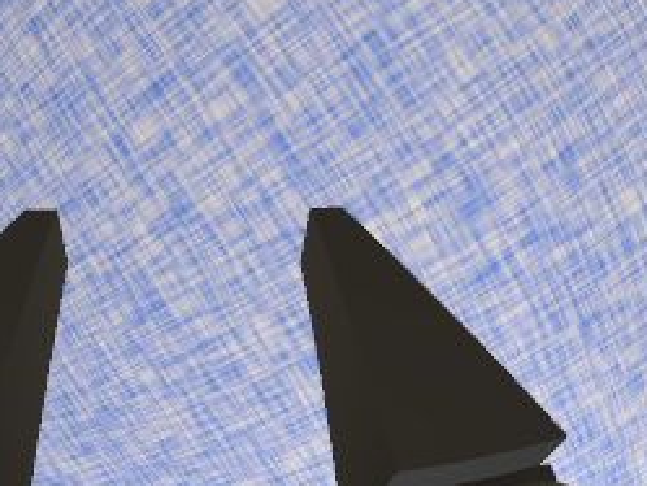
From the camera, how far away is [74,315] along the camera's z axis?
0.18 meters

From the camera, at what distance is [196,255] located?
0.17 metres

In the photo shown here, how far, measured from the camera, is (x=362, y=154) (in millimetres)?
159

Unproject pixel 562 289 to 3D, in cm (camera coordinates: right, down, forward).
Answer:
(7.6, 1.6, 16.4)

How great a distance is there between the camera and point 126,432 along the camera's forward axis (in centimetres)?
19.1

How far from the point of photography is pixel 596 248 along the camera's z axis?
160 mm

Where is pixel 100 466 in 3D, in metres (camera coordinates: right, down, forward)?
(-0.084, 0.094, 0.198)

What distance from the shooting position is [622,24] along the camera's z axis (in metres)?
0.14

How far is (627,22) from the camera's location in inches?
5.60

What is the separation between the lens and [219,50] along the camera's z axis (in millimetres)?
154

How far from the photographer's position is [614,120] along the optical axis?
150mm
